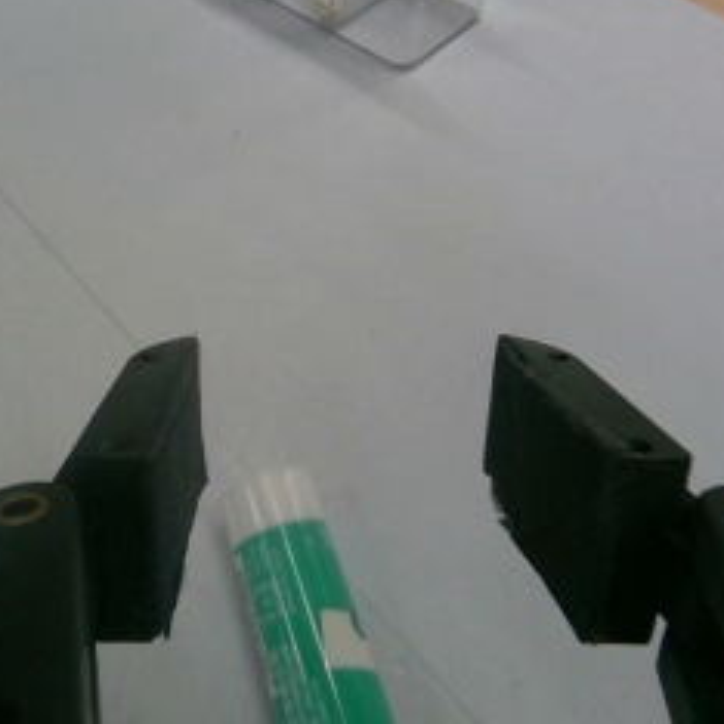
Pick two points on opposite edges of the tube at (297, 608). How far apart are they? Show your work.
Physical span ≈ 2.2 cm
Endpoints: (256, 623), (346, 591)
Span in pixels = √((346 − 256)² + (623 − 591)²) = 96 px
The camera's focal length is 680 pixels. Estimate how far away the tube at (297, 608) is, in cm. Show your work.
Depth = focal length × physical span ÷ span in pixels = 680 × 2.2 ÷ 96 = 15.6 cm
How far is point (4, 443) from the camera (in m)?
0.202
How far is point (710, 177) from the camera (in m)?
0.252
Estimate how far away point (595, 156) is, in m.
0.259
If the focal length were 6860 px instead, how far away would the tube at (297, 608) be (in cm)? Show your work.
Depth = focal length × physical span ÷ span in pixels = 6860 × 2.2 ÷ 96 = 157.2 cm
